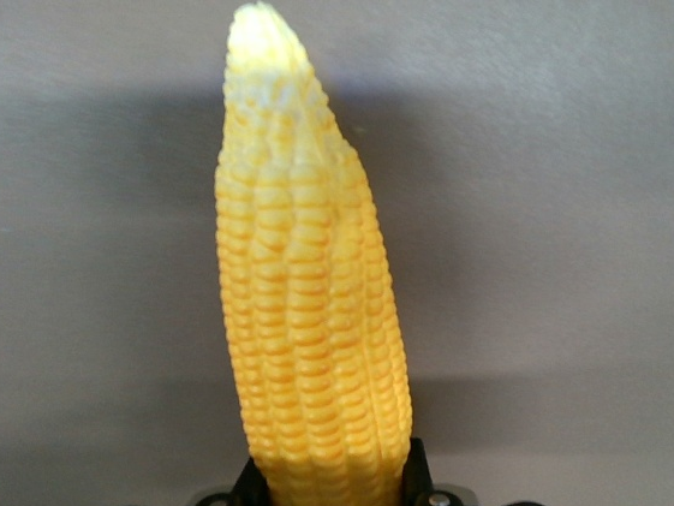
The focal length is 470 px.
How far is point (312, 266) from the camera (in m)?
0.10
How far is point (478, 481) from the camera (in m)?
0.17
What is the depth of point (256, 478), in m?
0.13
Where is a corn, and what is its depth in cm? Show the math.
Pixel: (309, 305)
Opposite edges: (223, 307), (389, 277)
Span in pixels = √((389 − 223)² + (307 − 277)²) = 169 px
True span ≈ 4.1 cm
Depth = focal length × true span / span in pixels = 470 × 4.1 / 169 = 11.4 cm
